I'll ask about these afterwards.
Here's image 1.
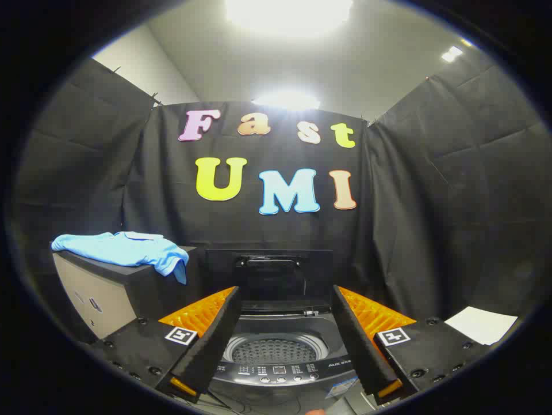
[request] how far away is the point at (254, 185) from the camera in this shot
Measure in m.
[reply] 1.115
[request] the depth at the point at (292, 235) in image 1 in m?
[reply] 1.055
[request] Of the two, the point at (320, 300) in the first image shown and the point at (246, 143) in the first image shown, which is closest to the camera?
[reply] point at (320, 300) in the first image shown
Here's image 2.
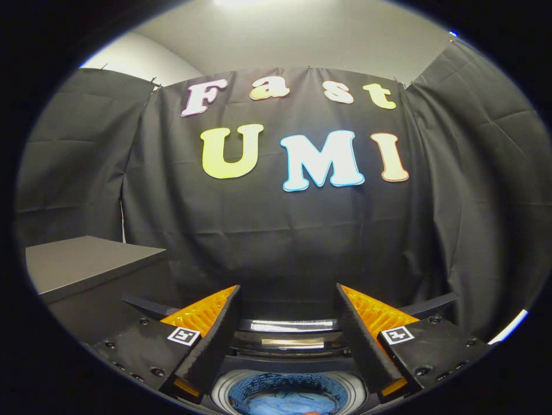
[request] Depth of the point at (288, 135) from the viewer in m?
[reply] 0.830
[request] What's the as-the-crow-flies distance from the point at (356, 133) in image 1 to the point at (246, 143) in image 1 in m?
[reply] 0.827
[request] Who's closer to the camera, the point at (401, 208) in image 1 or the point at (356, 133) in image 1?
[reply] point at (401, 208) in image 1
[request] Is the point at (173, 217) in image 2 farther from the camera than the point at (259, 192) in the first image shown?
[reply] No.
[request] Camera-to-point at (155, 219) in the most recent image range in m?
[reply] 0.845
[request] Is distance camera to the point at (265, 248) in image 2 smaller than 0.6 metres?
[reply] No.
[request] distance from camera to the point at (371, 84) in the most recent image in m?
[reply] 0.822
